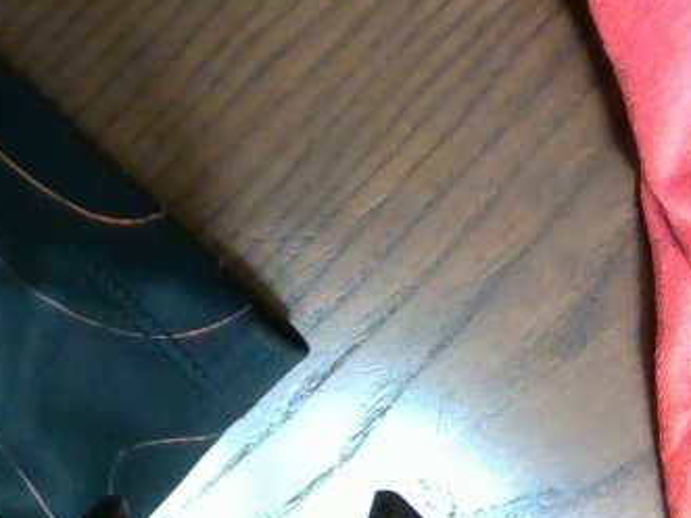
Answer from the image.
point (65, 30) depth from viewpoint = 121mm
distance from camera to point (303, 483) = 152mm
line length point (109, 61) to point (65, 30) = 9mm
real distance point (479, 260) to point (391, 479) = 54mm
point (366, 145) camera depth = 140mm
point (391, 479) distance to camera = 157mm
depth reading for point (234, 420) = 144mm
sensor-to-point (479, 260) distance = 151mm
